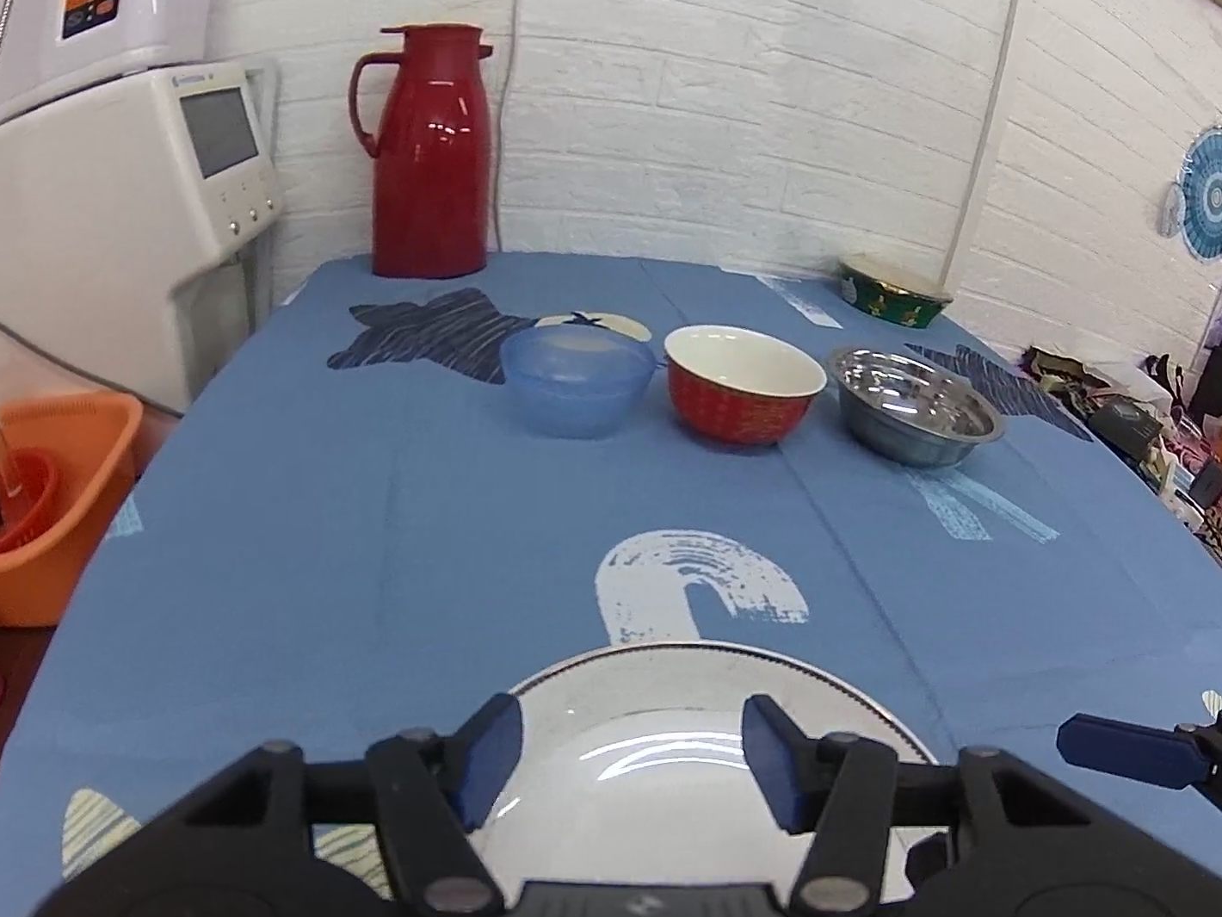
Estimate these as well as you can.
Question: Tell me the distance from the camera to the red thermos. In cm, please. No need to be exact. Use a full sentence.
Answer: The range from the camera to the red thermos is 55 centimetres.

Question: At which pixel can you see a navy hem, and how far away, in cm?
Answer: I don't see a navy hem.

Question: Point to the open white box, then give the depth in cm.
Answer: No open white box in view, so I can't say.

Question: Does this frame include the blue bowl?
Answer: yes

Question: Locate the white plate with one point.
Answer: x=674, y=755

